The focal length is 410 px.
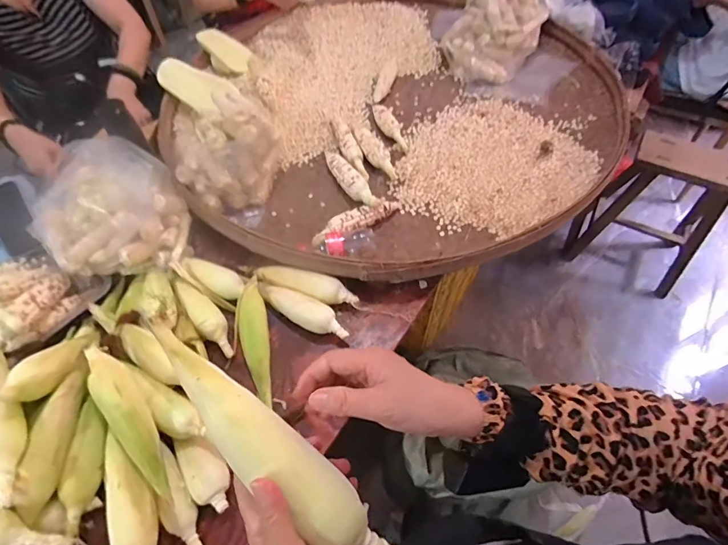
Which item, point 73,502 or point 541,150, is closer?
point 73,502

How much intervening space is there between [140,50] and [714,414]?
4.942 feet

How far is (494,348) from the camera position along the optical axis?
1.472 m

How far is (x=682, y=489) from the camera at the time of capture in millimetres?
308

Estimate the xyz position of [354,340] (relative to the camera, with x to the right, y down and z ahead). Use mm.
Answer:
(-19, 131, 788)

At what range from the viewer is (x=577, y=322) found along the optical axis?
1552 millimetres

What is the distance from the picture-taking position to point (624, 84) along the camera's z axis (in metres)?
1.220

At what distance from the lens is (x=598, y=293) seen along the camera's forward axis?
1.728 metres

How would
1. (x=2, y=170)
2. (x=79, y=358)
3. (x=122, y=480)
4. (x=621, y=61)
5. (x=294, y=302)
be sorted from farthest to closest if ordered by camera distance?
1. (x=2, y=170)
2. (x=621, y=61)
3. (x=294, y=302)
4. (x=79, y=358)
5. (x=122, y=480)

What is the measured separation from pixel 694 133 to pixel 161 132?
2.253 meters

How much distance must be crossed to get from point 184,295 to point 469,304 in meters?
1.024

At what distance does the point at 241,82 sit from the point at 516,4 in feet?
2.873

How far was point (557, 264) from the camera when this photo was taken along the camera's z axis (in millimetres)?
1737

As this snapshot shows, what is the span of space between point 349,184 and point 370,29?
2.710 ft

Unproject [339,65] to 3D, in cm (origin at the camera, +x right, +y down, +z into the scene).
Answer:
(-7.9, -65.7, 129.4)

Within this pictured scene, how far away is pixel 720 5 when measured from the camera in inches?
58.43

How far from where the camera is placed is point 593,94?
120.8 centimetres

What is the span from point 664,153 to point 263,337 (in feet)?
4.638

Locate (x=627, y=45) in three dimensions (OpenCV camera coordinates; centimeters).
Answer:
(81.8, -70.4, 126.4)

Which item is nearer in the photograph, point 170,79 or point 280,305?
point 280,305

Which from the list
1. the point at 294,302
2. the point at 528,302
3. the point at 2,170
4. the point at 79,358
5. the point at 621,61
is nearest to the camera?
the point at 79,358

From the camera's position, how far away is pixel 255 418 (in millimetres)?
300

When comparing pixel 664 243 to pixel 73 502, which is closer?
pixel 73 502
